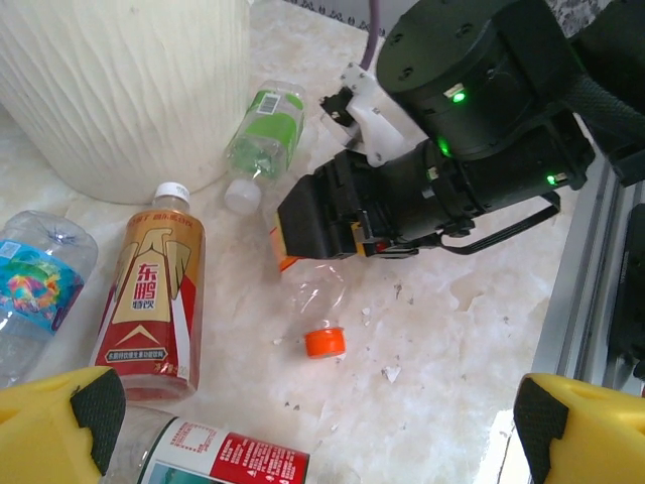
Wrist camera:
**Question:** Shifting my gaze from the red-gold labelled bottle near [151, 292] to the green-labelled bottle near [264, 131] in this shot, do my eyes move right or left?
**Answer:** right

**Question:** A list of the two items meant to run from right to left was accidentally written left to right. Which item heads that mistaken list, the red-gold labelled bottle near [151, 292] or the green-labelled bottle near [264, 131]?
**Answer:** the red-gold labelled bottle

